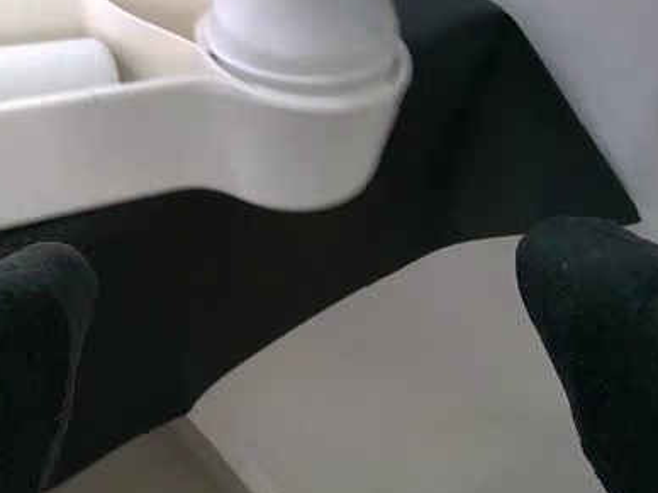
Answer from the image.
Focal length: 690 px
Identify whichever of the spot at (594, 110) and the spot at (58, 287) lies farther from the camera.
the spot at (594, 110)
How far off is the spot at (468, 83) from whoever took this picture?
33.6 cm
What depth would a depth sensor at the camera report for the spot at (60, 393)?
7.9 cm
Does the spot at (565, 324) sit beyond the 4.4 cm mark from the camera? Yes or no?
yes
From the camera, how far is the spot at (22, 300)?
7.3 cm
